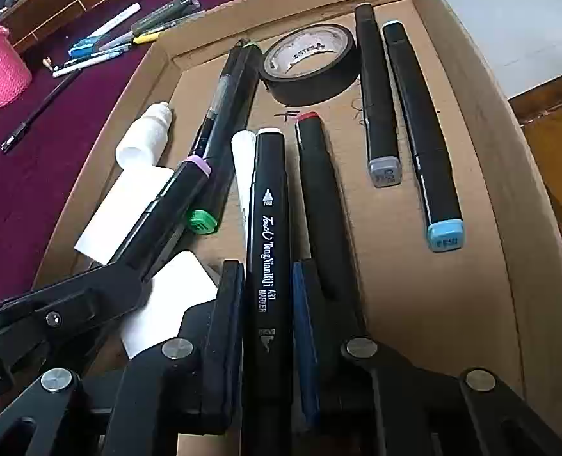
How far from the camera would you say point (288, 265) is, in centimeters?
Roughly 12.6 cm from the viewpoint.
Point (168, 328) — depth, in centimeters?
13.6 cm or so.
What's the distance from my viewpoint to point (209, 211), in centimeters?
Point (209, 211) sits about 17.7 cm away.
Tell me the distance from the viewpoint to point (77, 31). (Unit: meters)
Looks like 0.531 m.
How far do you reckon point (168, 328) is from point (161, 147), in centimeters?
I get 13.0 cm.
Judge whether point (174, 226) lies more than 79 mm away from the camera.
Yes.
